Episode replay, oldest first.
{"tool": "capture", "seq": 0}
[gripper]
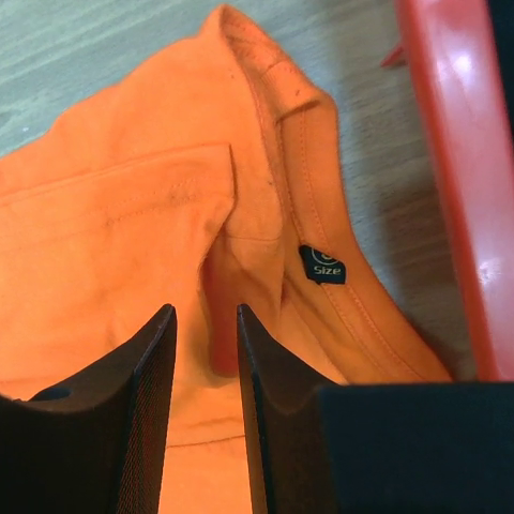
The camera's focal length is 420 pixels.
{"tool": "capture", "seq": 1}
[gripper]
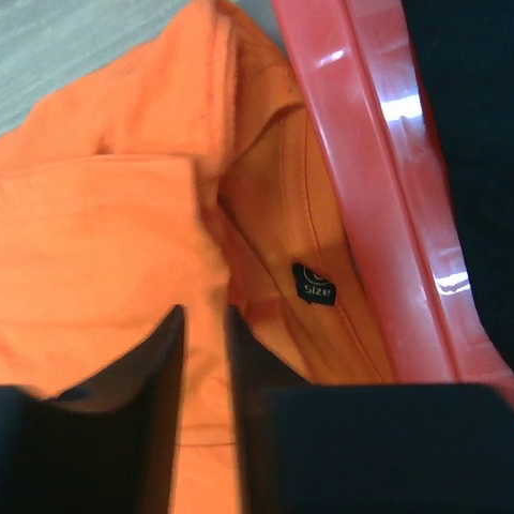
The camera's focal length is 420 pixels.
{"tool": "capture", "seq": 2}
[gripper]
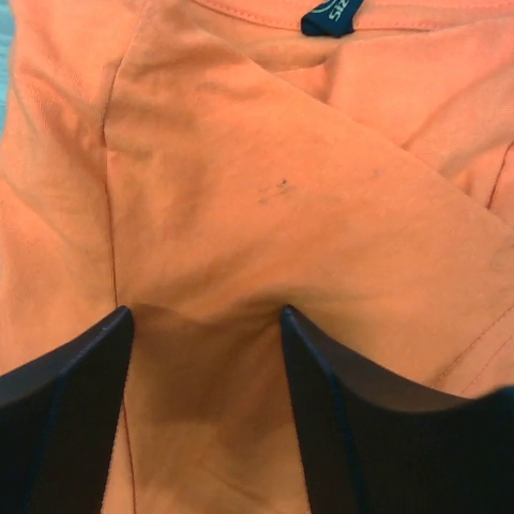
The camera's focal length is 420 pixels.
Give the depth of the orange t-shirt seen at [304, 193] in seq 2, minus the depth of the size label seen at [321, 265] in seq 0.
-0.9 inches
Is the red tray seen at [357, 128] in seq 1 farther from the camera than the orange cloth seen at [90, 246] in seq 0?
Nope
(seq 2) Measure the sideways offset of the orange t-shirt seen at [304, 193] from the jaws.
1.4 inches to the right
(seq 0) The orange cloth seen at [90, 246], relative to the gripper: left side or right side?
Left
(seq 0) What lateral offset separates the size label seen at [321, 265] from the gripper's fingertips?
1.8 inches to the right
